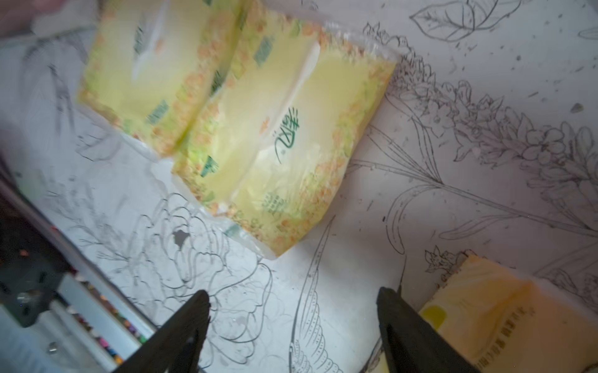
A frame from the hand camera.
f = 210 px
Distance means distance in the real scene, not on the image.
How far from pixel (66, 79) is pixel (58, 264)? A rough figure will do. Around 0.17 m.
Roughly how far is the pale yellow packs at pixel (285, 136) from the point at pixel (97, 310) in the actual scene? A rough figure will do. Around 0.23 m.
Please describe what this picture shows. Pale yellow packs with a floral design lie on a white surface printed with line drawings of flowers and leaves, with two dark gripper tips at the lower edge.
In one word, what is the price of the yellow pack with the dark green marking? Unknown
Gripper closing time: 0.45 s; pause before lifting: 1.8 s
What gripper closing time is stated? 0.45 s
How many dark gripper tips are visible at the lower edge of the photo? Two tips
